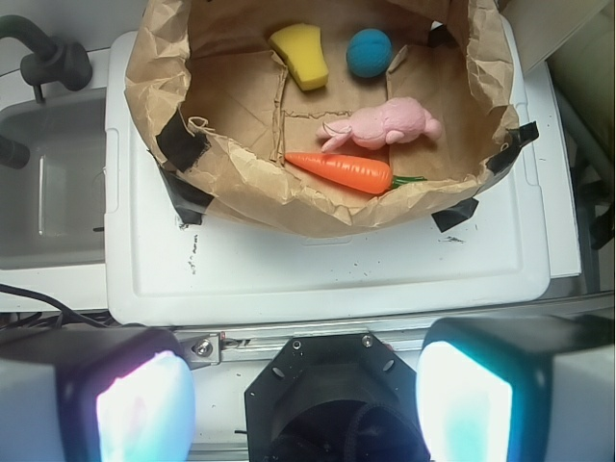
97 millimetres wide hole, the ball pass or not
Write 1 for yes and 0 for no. 1
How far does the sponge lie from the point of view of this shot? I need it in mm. 278
